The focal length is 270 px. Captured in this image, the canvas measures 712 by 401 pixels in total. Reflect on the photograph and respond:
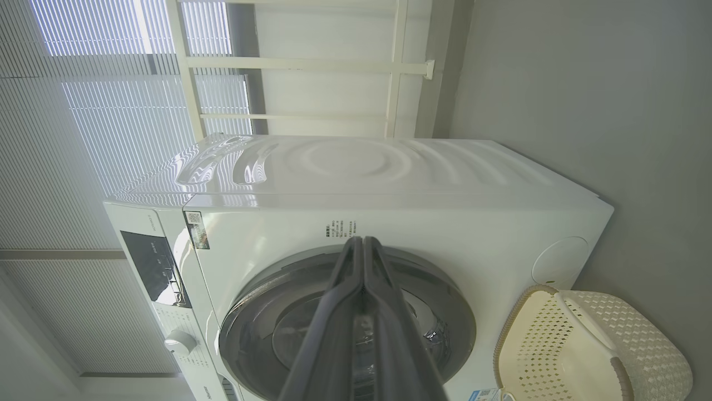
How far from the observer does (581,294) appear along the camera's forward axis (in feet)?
1.426

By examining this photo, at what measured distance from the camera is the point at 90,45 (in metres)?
1.101

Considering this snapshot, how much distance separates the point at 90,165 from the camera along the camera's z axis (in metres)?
1.332

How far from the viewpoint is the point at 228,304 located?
47.4cm

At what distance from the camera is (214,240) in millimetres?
410

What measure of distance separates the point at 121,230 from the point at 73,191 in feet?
4.921

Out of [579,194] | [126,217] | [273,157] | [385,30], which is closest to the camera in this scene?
[126,217]

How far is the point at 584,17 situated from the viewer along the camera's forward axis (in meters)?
0.502

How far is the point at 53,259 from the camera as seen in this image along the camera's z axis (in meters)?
1.542

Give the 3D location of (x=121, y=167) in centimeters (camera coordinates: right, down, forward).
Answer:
(-117.6, -27.6, 135.1)

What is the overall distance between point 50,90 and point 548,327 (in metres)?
2.033

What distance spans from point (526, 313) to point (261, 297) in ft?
1.563

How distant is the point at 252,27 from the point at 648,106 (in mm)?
1238

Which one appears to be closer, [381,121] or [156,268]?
[156,268]

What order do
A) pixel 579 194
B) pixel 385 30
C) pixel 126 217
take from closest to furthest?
pixel 126 217, pixel 579 194, pixel 385 30

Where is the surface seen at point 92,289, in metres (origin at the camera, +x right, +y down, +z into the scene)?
(-1.645, 0.424, 1.661)

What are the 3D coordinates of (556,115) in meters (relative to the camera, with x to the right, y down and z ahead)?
(0.441, -0.233, 0.581)

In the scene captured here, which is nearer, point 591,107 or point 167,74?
point 591,107

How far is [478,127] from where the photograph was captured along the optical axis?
903 millimetres

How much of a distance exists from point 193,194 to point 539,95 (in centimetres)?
76.3

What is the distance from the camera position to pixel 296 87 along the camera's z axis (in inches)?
46.17

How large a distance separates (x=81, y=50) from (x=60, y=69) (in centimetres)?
14.5

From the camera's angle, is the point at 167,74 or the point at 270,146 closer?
the point at 270,146
